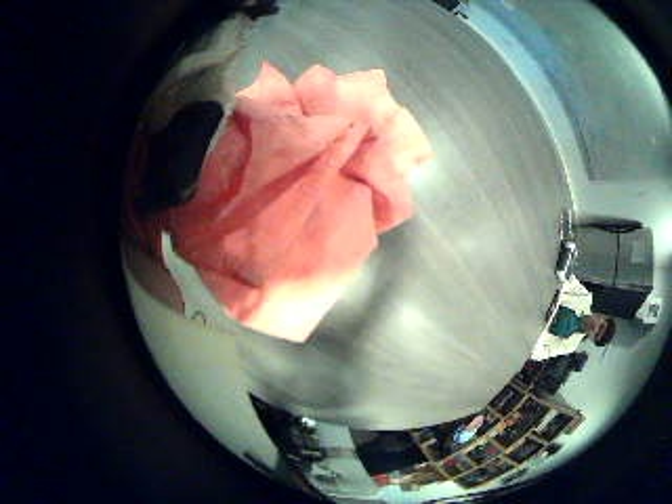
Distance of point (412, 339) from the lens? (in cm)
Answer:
21.2 centimeters
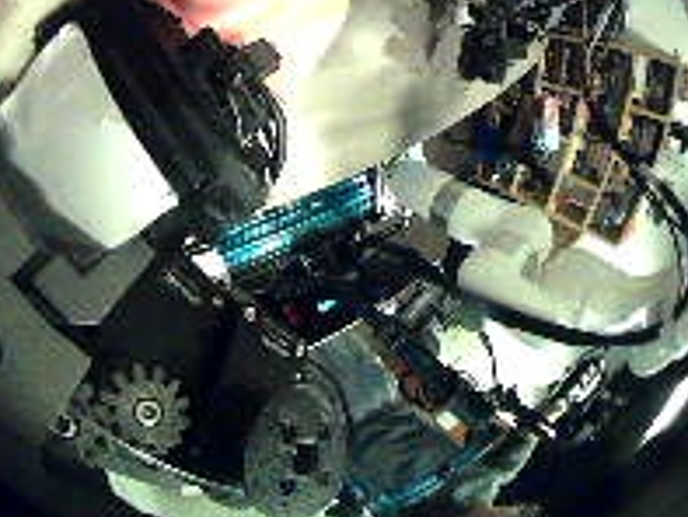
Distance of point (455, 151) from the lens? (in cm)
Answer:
205.9 centimeters
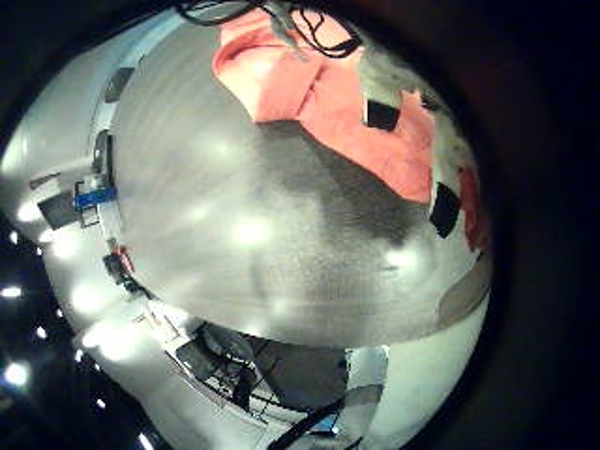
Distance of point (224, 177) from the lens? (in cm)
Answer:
18.6 centimeters
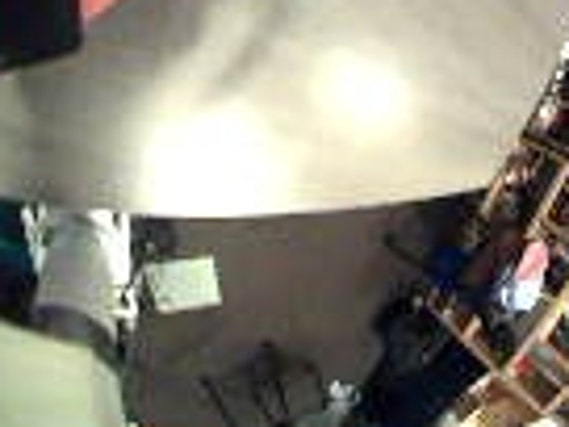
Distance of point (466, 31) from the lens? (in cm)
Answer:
26.4 centimeters
